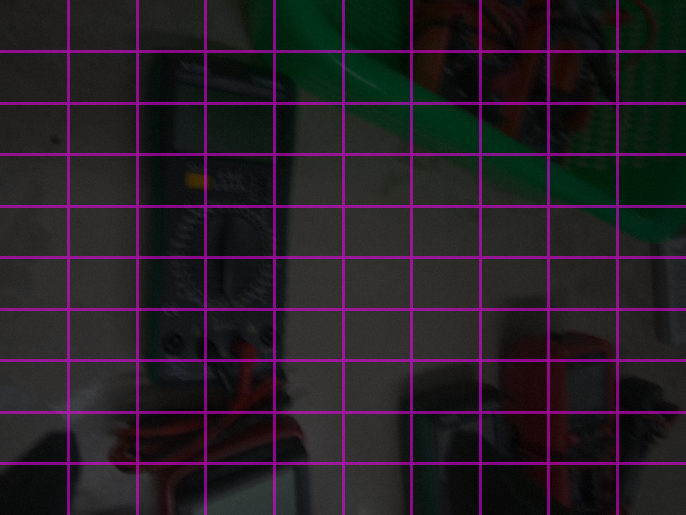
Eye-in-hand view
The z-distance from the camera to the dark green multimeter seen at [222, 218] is 201 millimetres.
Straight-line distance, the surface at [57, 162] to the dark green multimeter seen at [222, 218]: 88 millimetres.
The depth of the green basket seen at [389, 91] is 170 millimetres.
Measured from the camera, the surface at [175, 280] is 188 millimetres away.
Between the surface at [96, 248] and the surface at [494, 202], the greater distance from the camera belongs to the surface at [494, 202].
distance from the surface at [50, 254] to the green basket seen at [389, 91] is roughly 179 millimetres
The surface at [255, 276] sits 214 millimetres from the camera.
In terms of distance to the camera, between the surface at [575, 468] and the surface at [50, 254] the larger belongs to the surface at [575, 468].
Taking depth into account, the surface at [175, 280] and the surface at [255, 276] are 45 millimetres apart.
